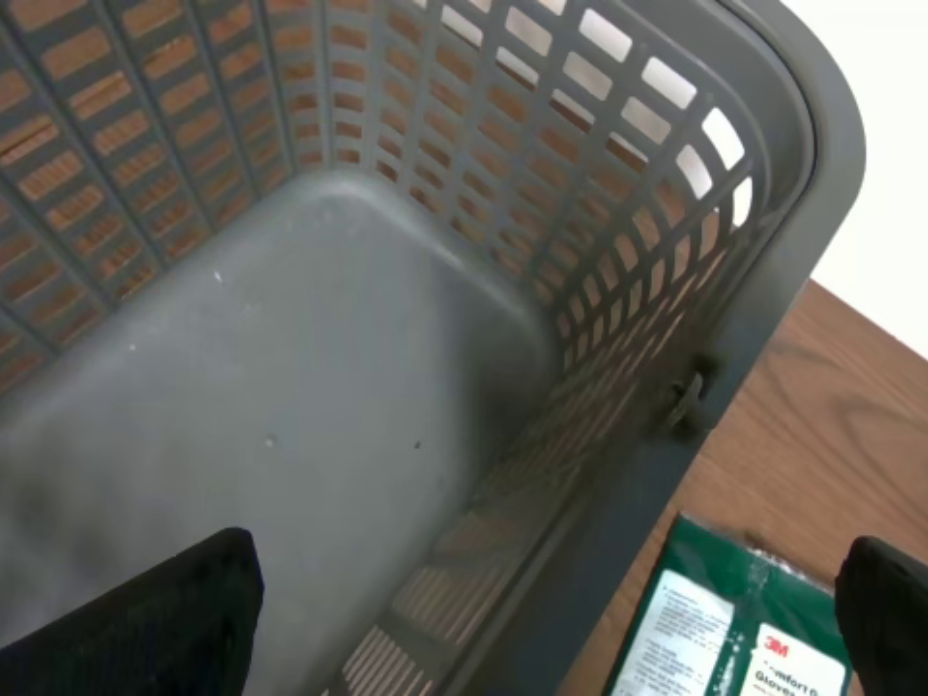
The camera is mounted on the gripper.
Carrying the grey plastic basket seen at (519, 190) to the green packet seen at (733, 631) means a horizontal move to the right in the frame.
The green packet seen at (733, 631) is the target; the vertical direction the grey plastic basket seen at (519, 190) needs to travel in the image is down.
